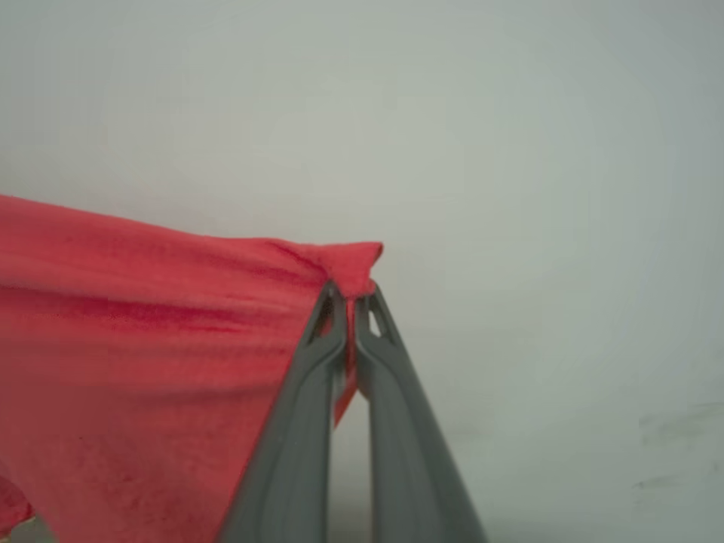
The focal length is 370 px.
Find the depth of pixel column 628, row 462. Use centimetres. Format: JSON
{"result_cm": 36.7}
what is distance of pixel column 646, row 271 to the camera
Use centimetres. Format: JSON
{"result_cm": 27.0}
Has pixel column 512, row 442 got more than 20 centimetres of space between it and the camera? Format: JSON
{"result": true}
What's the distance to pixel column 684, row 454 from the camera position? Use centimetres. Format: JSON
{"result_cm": 36.1}
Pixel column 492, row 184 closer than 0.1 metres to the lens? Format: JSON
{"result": false}
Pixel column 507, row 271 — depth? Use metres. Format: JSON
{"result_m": 0.271}
